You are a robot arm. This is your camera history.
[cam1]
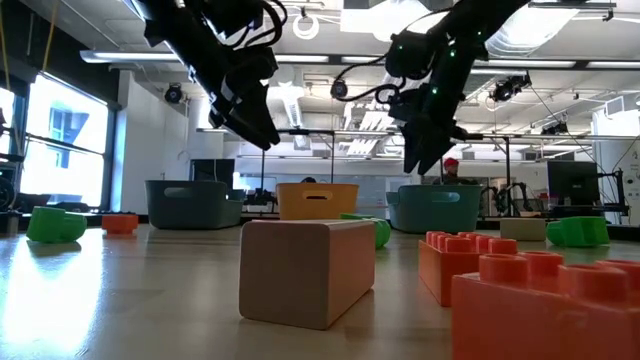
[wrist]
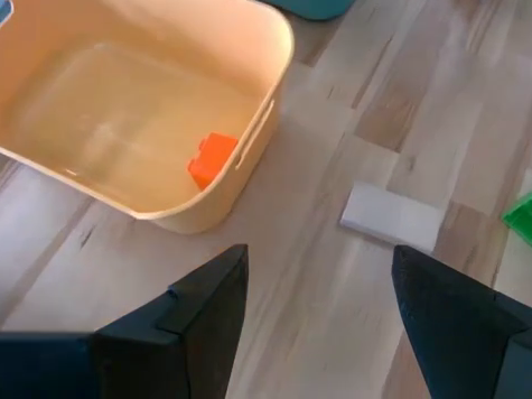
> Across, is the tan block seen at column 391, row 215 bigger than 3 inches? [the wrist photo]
nope
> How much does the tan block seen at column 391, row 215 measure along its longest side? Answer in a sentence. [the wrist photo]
The actual length of the tan block seen at column 391, row 215 is close to 2.4 inches.
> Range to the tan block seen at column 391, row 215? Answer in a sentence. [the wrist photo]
The depth at the tan block seen at column 391, row 215 is 9.2 inches.
